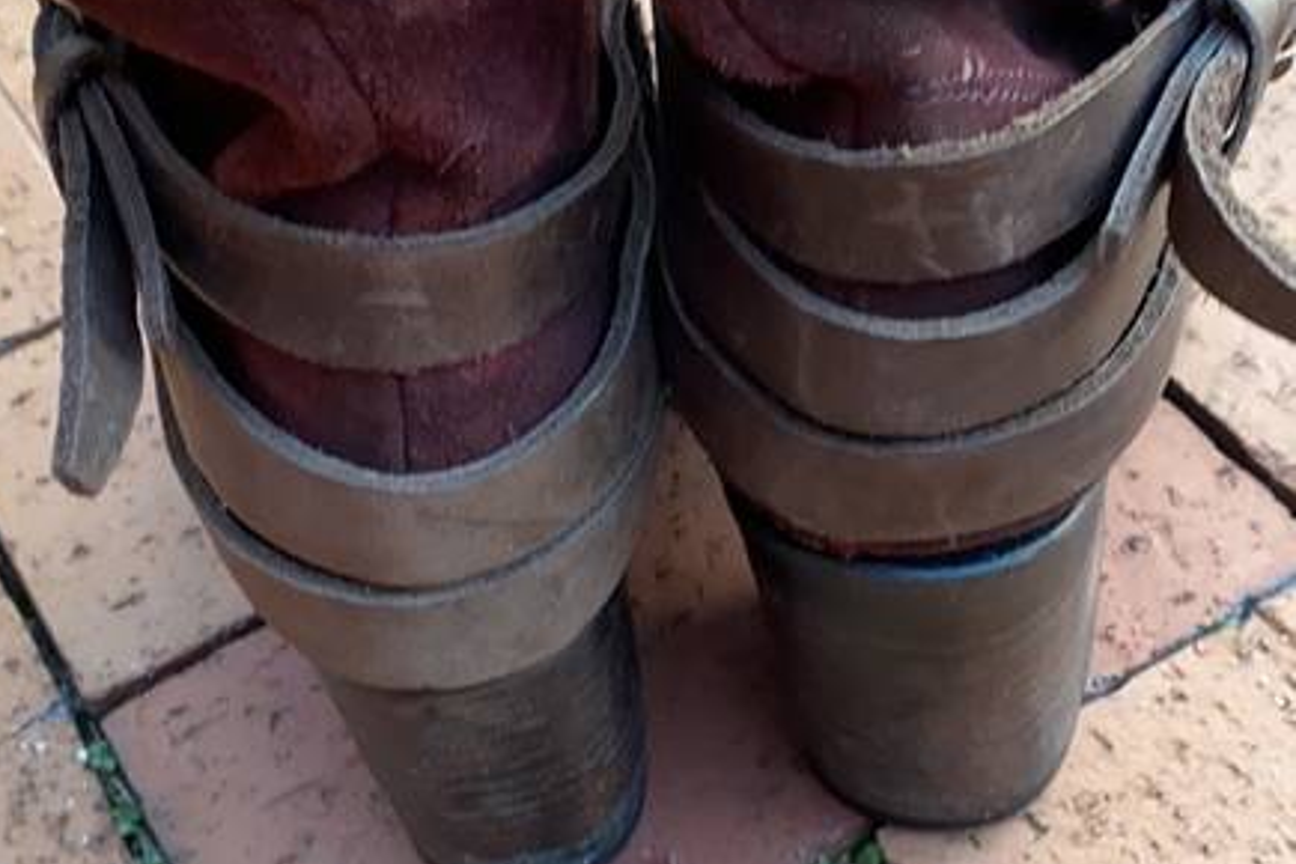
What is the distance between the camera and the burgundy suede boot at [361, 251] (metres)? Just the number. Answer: 0.605
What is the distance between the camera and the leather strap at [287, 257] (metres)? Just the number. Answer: 0.609
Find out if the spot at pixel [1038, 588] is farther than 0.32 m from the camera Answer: Yes
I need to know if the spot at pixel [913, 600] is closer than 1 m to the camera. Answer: Yes
